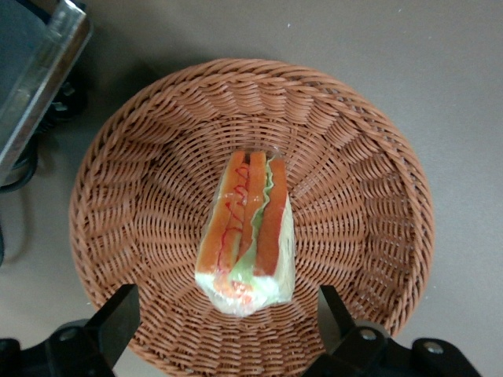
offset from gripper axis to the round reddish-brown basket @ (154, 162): left: 77 millimeters, up: 60 millimeters
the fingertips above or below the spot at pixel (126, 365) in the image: above
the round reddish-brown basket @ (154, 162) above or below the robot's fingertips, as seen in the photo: above
